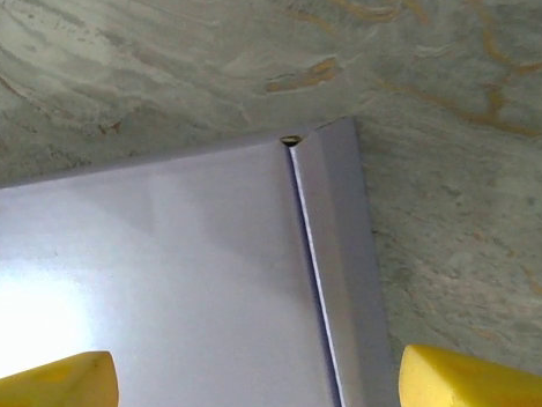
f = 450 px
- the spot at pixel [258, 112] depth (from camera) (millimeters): 145
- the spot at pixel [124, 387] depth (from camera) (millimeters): 146
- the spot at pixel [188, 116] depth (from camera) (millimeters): 156
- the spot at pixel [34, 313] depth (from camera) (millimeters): 156
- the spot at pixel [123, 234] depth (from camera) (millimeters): 124
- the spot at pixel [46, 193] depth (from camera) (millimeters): 136
